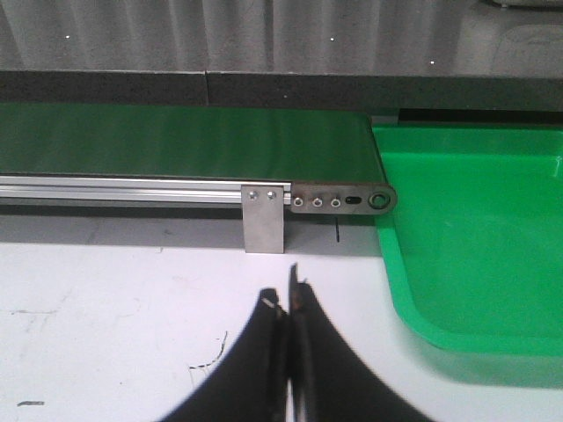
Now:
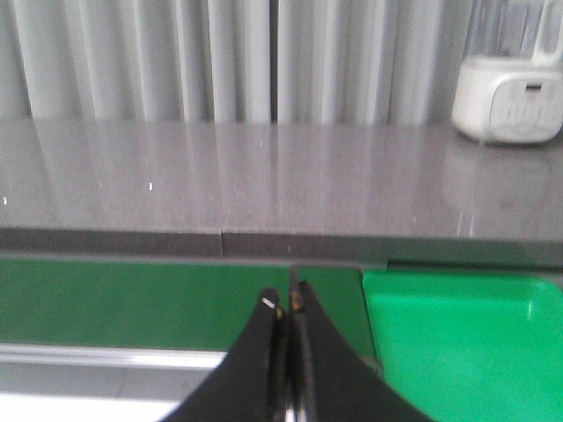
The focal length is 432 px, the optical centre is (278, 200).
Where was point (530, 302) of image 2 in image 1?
[558, 156]
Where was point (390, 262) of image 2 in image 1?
[402, 111]
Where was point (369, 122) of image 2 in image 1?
out of view
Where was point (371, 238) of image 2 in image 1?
[382, 80]
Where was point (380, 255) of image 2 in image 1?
[391, 101]
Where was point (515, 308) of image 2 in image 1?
[542, 163]
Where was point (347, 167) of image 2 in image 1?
[352, 24]
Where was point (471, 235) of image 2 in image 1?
[497, 75]
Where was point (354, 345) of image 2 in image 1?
[362, 175]
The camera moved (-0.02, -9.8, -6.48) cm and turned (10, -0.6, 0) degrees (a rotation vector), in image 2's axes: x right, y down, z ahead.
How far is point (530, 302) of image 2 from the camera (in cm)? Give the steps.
In image 1: (558, 156)
Lens distortion: small
With the camera's turn undone = (558, 156) rotated by (-10, 0.6, 0) degrees = (564, 232)
Disparity in y = 232 − 302 = -70 px
Pixels from centre = 232 − 200 = 32 px
Depth = (focal length × move down − pixels from centre × move ahead) ÷ disparity = (432 × (-9.8) − 32 × (-6.48)) ÷ (-70) = (-4233.6 − (-207.36)) ÷ (-70) = -4026.24 ÷ (-70) = 57.5 cm
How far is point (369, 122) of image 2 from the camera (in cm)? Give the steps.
In image 1: out of view, so can't triangulate
Depth by eye ≈ 115.5 cm
